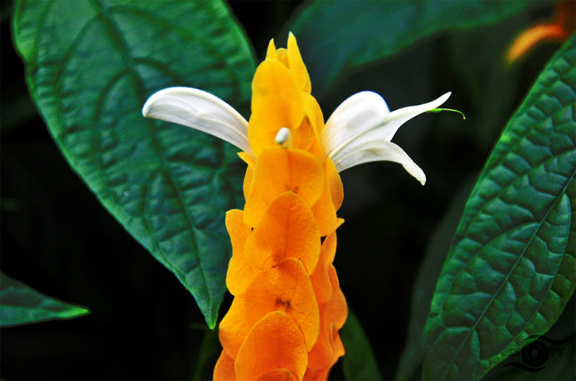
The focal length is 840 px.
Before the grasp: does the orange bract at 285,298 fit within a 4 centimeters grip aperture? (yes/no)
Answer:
yes
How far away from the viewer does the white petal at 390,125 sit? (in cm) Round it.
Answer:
approx. 20 centimeters
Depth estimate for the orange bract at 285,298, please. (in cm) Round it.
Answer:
approx. 19 centimeters
